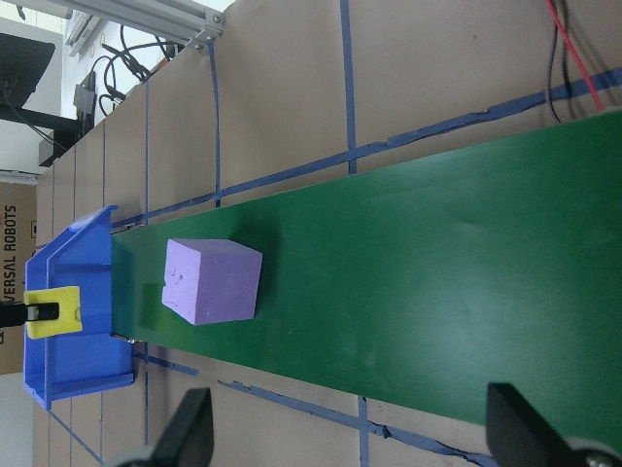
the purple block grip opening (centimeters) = 8.7
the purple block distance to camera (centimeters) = 36.8
